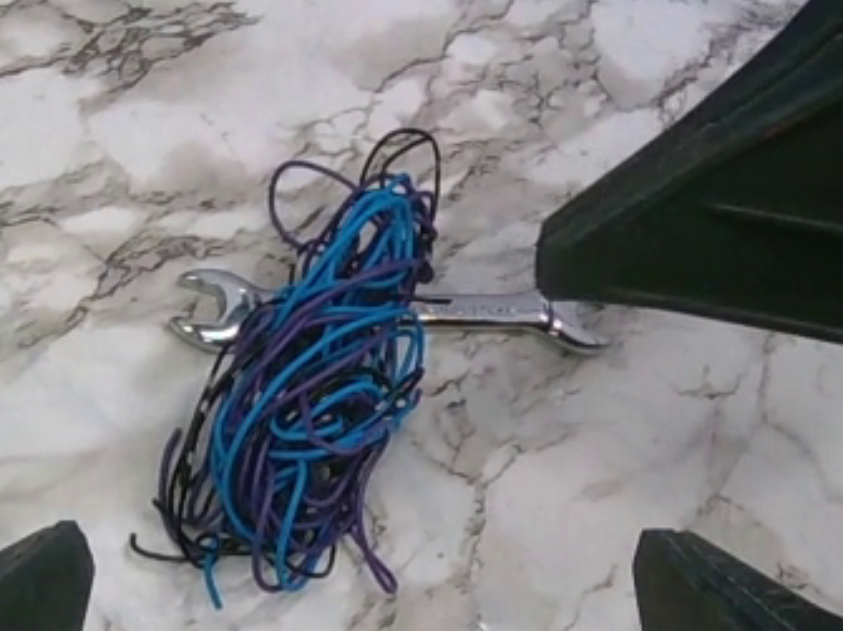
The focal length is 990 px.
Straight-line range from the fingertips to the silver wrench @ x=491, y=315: 18.3 cm.
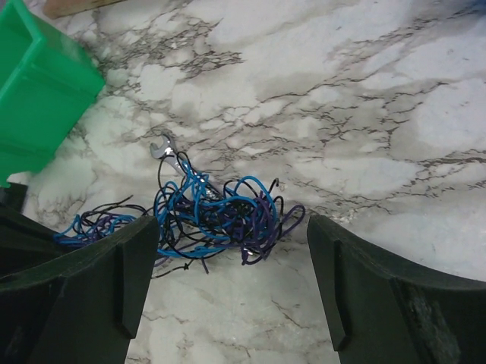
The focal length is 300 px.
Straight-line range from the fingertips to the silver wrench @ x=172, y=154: 13.8 cm.
